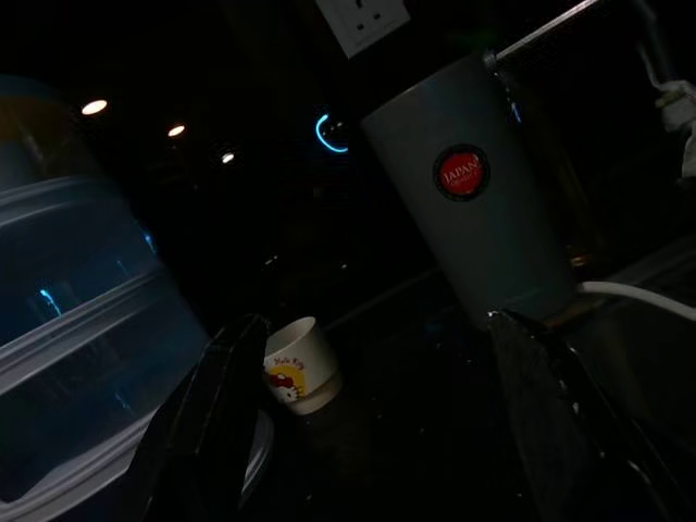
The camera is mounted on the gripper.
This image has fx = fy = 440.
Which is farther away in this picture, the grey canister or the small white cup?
The small white cup.

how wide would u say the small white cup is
7.8 centimeters.

